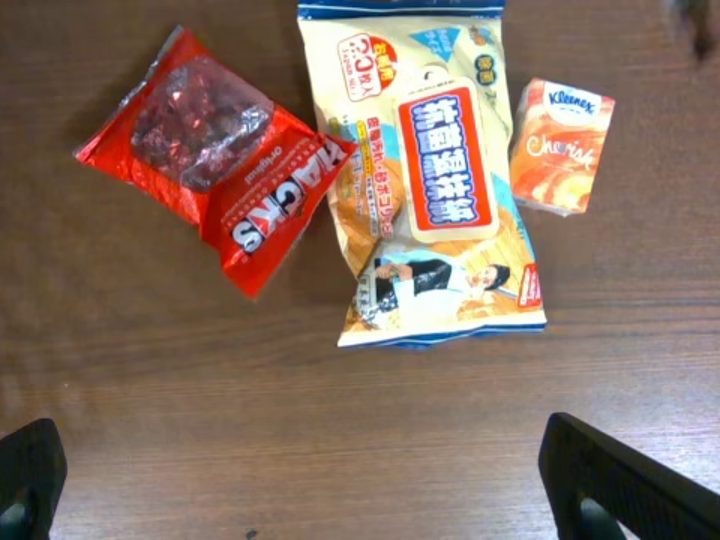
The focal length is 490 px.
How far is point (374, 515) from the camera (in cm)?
33.4
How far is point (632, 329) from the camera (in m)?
0.33
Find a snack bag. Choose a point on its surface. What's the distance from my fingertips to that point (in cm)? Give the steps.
Where the fingertips would meet: pixel (299, 443), depth ~ 9.5 cm
Snack bag: pixel (405, 57), depth ~ 29.7 cm
Ahead = object depth - fingertip depth = 29.7 - 9.5 = 20.2 cm
Right of the fingertips ~ 6.3 cm
Down from the fingertips ~ -16.4 cm
Straight-line distance = sqrt(ahead**2 + right**2 + down**2) = sqrt(20.2**2 + 6.3**2 + (-16.4)**2) = 26.8 cm
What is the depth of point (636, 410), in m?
0.33
